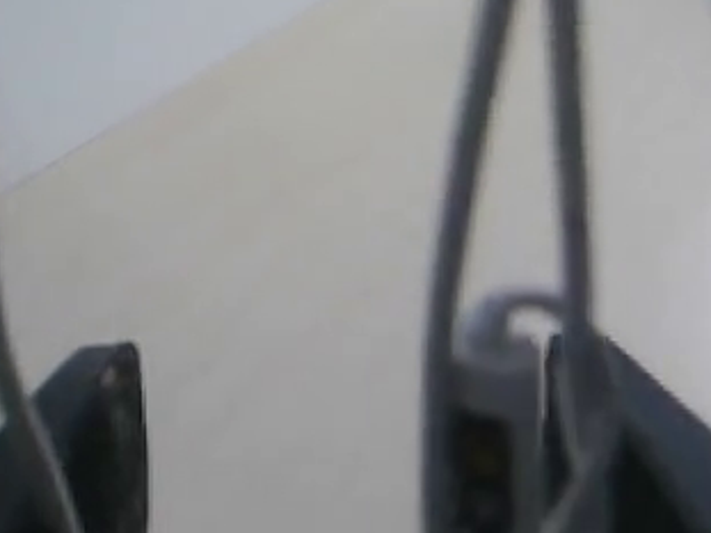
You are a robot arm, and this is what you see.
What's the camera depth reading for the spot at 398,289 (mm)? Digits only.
617
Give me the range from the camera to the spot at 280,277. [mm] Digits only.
629
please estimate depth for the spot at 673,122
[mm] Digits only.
734
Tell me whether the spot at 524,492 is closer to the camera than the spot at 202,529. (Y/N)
Y
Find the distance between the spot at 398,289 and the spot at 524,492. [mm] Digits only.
511
